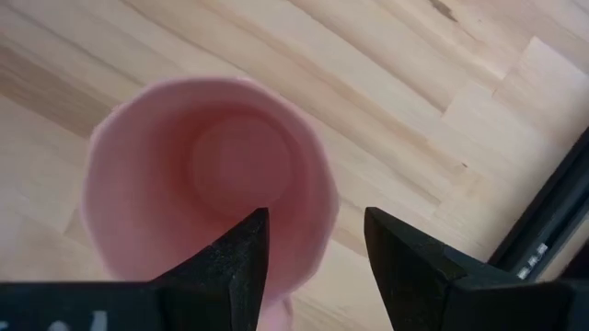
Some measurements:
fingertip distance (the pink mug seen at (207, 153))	4 inches
